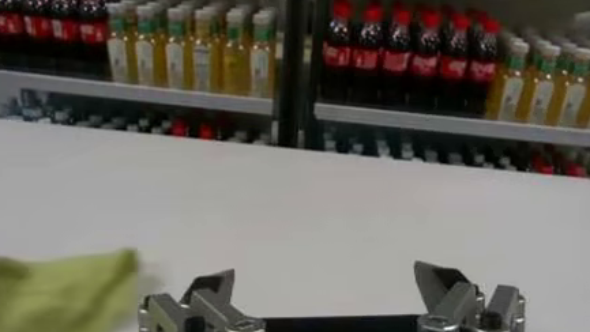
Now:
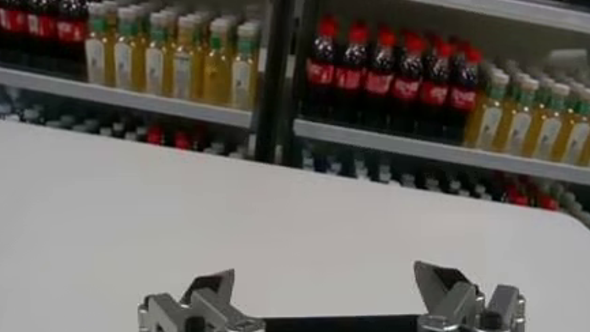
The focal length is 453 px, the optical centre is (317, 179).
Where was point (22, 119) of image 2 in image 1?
[53, 121]
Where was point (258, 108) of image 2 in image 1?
[278, 94]
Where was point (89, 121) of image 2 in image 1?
[115, 119]
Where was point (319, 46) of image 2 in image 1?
[334, 29]
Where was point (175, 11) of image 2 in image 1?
[191, 5]
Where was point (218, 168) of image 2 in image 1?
[245, 155]
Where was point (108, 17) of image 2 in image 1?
[127, 15]
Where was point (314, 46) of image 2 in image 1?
[329, 29]
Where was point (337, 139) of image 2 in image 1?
[358, 120]
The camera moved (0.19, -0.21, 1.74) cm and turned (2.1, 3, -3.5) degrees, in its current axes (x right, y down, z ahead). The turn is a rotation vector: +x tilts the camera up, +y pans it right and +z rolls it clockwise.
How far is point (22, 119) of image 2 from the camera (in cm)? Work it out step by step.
In image 1: (53, 121)
Lens distortion: small
Corrected for the turn = (53, 121) rotated by (-2.1, -3, 3.5) degrees = (25, 119)
Disparity in x = 25 - 22 = 3 px, too small to triangulate
Estimated depth ~ 121.5 cm
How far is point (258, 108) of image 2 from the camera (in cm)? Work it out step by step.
In image 1: (278, 94)
Lens distortion: small
Corrected for the turn = (278, 94) rotated by (-2.1, -3, 3.5) degrees = (259, 108)
Disparity in x = 259 - 258 = 1 px, too small to triangulate
Estimated depth ~ 101.9 cm
